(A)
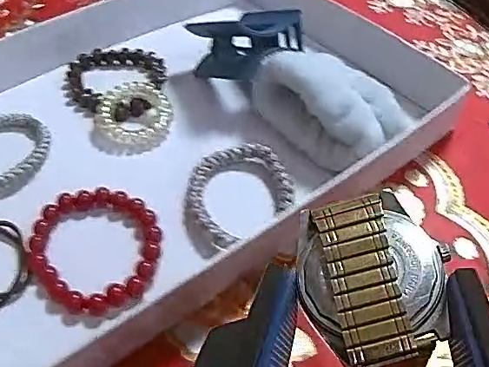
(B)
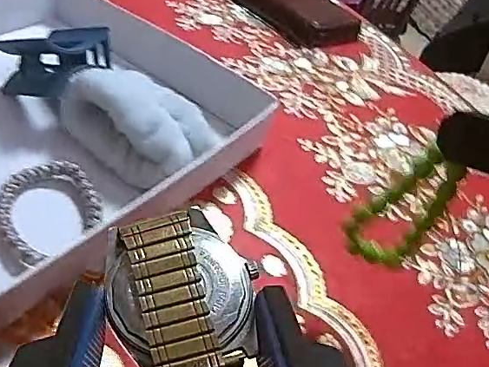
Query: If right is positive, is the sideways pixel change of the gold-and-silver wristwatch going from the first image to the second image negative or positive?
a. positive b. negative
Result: b
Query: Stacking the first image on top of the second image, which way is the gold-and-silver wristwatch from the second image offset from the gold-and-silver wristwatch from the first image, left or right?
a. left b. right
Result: a
